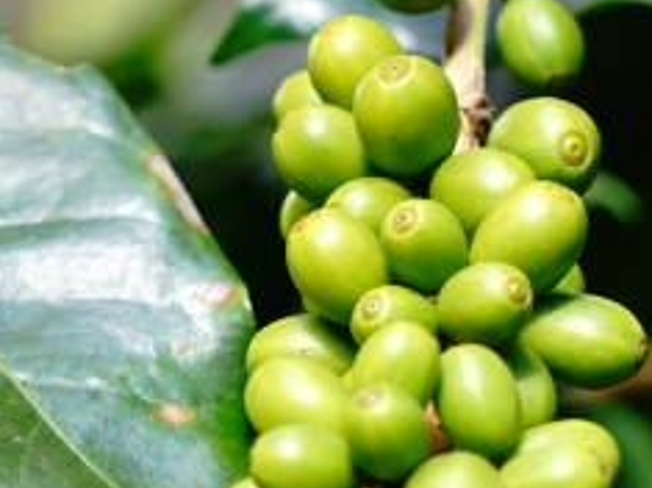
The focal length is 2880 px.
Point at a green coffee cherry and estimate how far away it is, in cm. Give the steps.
Pixel: (586, 339)
Opposite edges: (528, 325), (645, 356)
Size in pixels = √((645 - 528)² + (356 - 325)²) = 121 px
Physical size ≈ 1.4 cm
Distance = focal length · physical size / size in pixels = 2880 · 1.4 / 121 = 33.3 cm
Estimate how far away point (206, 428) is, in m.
0.351
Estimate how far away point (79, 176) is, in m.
0.384
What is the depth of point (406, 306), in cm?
32.7
